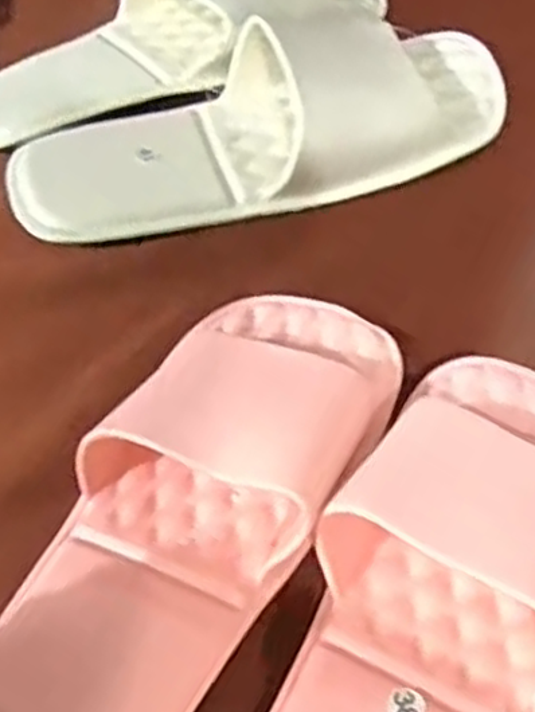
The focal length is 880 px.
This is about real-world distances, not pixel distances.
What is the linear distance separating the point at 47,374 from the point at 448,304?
0.192 metres

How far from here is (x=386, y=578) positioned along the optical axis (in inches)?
12.70

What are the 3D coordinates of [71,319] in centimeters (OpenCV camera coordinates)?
(-9.3, -1.7, 42.5)

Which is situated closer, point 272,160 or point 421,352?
point 421,352

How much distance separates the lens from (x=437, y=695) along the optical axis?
0.967 feet

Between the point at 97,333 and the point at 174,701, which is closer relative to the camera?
the point at 174,701

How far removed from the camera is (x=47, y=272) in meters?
0.438

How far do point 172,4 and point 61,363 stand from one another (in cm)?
27.1

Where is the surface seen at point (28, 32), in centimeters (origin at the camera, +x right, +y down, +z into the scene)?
(-15.6, -21.2, 59.1)

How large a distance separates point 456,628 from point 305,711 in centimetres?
6.1

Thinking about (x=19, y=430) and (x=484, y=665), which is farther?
(x=19, y=430)

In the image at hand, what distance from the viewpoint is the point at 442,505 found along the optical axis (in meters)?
0.319

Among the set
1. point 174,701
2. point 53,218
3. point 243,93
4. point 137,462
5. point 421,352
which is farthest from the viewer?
point 243,93

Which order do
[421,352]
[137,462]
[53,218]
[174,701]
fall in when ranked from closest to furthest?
[174,701]
[137,462]
[421,352]
[53,218]

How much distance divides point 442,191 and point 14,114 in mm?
244

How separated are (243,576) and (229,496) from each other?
1.38 inches

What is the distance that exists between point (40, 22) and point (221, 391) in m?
0.365

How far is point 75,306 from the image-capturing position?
428 millimetres

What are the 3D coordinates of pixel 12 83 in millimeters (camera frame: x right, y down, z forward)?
(-150, -160, 532)

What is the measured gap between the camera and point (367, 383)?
0.367 metres

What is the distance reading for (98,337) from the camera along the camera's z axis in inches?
16.49

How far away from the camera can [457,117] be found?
1.579ft

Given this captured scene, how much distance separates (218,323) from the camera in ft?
1.312
